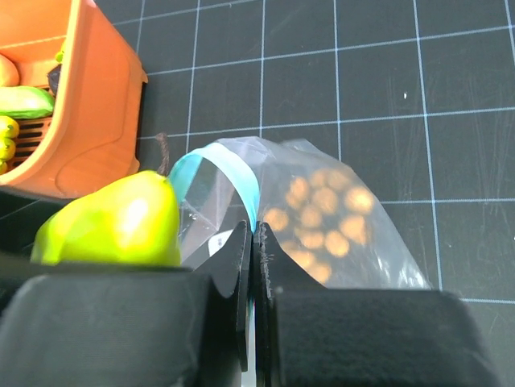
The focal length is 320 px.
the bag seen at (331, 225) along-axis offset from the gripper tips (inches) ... 5.1
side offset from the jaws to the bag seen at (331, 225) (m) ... right: 0.089
